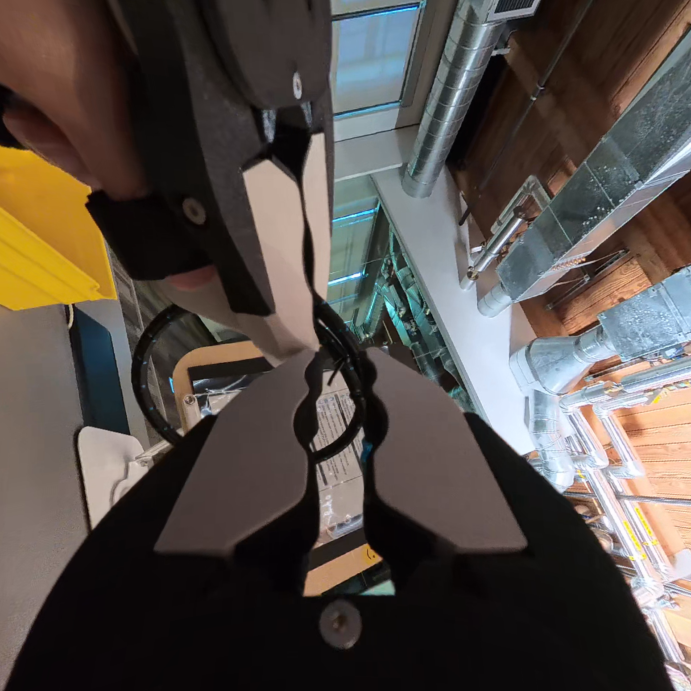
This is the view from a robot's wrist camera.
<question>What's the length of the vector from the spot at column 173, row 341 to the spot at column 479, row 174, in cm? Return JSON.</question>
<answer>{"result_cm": 356.7}</answer>
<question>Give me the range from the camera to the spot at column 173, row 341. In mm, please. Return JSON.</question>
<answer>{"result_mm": 3872}</answer>
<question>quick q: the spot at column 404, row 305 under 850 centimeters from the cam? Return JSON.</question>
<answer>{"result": true}</answer>
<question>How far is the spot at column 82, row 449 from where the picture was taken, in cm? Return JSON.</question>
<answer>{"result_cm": 42.0}</answer>
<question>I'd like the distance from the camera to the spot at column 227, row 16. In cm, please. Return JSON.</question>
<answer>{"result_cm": 7.4}</answer>
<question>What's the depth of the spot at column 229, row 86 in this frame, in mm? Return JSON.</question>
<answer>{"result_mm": 82}</answer>
